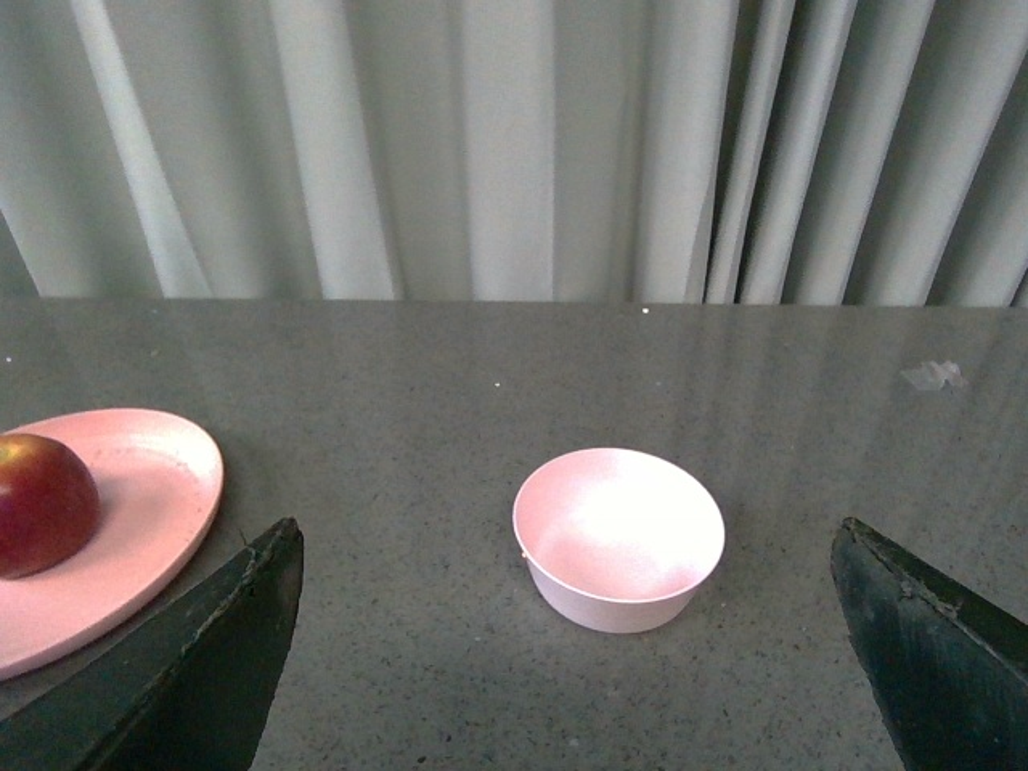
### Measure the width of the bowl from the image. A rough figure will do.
approx. 12 centimeters

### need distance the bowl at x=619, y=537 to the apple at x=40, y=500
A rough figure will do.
approx. 35 centimeters

